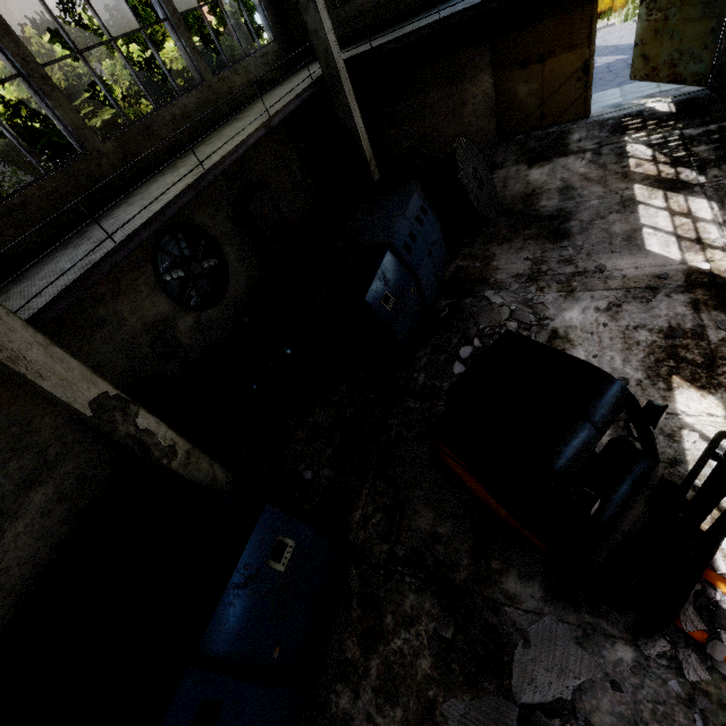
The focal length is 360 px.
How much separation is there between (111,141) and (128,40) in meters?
9.52

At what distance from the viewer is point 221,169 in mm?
7059

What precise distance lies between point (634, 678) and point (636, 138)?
1199cm

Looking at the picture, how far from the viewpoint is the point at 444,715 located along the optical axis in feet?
12.6

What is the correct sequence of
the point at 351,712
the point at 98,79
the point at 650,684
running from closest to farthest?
the point at 650,684, the point at 351,712, the point at 98,79

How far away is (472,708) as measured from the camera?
381 centimetres

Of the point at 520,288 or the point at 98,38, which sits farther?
the point at 98,38

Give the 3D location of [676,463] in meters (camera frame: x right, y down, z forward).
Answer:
(3.98, 1.27, 4.60)

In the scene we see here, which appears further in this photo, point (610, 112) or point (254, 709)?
point (610, 112)

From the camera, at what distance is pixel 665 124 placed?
9.75 meters

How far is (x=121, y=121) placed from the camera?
42.9 feet

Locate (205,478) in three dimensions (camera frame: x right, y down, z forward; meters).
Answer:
(-2.68, 1.97, 6.20)

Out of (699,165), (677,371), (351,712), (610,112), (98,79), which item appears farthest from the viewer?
(610,112)

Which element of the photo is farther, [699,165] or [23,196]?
[699,165]

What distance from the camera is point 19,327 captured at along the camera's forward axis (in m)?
4.00

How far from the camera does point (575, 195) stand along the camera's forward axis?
9055 millimetres

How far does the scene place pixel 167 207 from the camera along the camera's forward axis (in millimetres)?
5988

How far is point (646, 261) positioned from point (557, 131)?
7350 millimetres

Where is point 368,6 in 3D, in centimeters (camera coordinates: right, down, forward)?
(15, -1073, 1091)

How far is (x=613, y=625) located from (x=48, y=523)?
8.97 m

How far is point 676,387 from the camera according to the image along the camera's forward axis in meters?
5.21

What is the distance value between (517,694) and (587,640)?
0.92m

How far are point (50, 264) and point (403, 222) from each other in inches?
248
